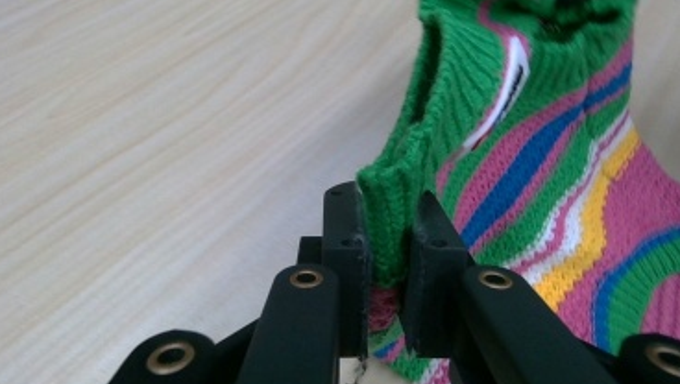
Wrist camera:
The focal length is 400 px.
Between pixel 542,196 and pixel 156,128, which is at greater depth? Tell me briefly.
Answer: Farther: pixel 156,128
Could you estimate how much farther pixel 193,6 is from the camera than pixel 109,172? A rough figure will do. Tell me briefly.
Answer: By about 8 cm.
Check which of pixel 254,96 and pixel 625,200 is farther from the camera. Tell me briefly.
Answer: That's pixel 254,96.
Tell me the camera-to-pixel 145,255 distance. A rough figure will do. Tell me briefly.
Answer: Roughly 19 cm from the viewpoint.
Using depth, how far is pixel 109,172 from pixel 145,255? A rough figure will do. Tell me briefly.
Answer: Roughly 6 cm in a straight line.
